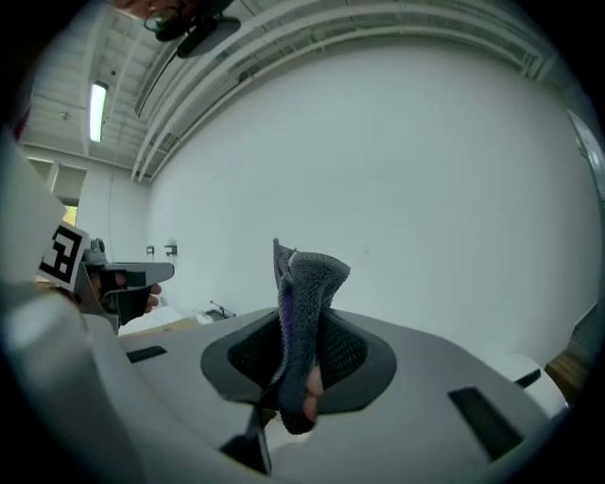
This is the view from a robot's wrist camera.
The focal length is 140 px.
Seen from the camera, the grey-and-purple cloth located at x=304, y=293 lies at a depth of 9cm.
The direct distance between point x=273, y=148 and point x=208, y=199 works out to 66cm.
Comparing how far point x=217, y=150 and point x=250, y=194 are from the camera, the farther is point x=217, y=150.
Comparing point x=208, y=199 with point x=305, y=236, the object at greater depth is point x=208, y=199.
Looking at point x=213, y=211 and point x=273, y=148, what sits nearer the lens is point x=273, y=148.
